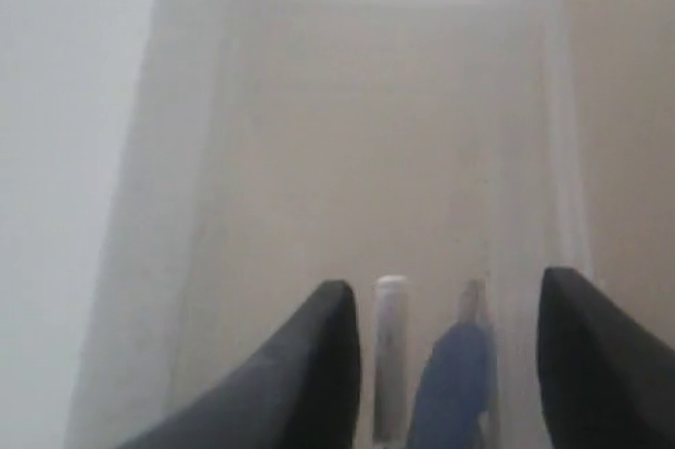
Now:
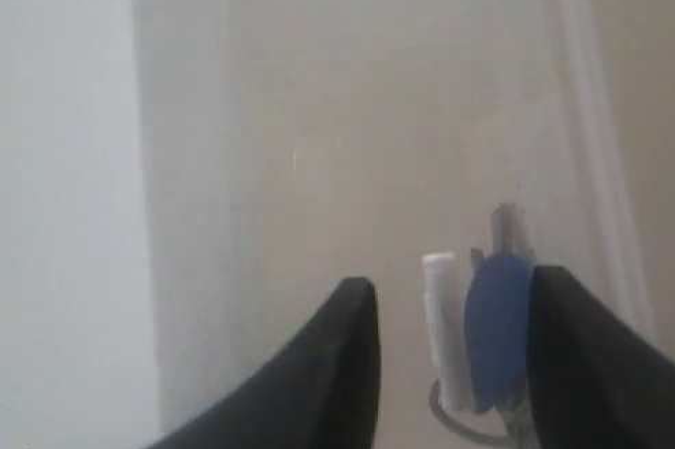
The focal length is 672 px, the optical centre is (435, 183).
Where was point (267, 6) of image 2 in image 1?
[278, 42]
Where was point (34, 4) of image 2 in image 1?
[65, 8]
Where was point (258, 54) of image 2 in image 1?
[261, 80]
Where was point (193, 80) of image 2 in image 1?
[195, 93]
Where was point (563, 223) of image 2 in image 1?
[535, 287]
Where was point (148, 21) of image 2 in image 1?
[166, 37]
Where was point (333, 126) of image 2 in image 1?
[320, 158]
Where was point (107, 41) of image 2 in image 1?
[123, 49]
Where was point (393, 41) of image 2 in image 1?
[390, 93]
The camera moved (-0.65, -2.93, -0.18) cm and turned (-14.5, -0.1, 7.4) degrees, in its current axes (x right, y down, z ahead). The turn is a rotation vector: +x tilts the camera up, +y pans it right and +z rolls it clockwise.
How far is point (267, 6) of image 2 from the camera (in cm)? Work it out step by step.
Match in image 1: (278, 42)
Lens distortion: small
With the camera's turn undone = (278, 42) rotated by (14.5, 0.1, -7.4) degrees = (236, -125)
Disparity in y = -125 - 6 = -131 px
Pixels from centre = -125 - 183 = -308 px
Depth = (focal length · move down - pixels from centre · move ahead) / disparity = (672 · (-2.93) - (-308) · (-0.18)) / (-131) = (-1968.96 - 55.44) / (-131) = -2024.4 / (-131) = 15.5 cm
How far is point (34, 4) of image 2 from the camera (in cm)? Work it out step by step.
Match in image 1: (65, 8)
Lens distortion: small
With the camera's turn undone = (65, 8) rotated by (14.5, 0.1, -7.4) degrees = (-2, -133)
Disparity in y = -133 - 4 = -137 px
Pixels from centre = -133 - 183 = -316 px
Depth = (focal length · move down - pixels from centre · move ahead) / disparity = (672 · (-2.93) - (-316) · (-0.18)) / (-137) = (-1968.96 - 56.88) / (-137) = -2025.84 / (-137) = 14.8 cm
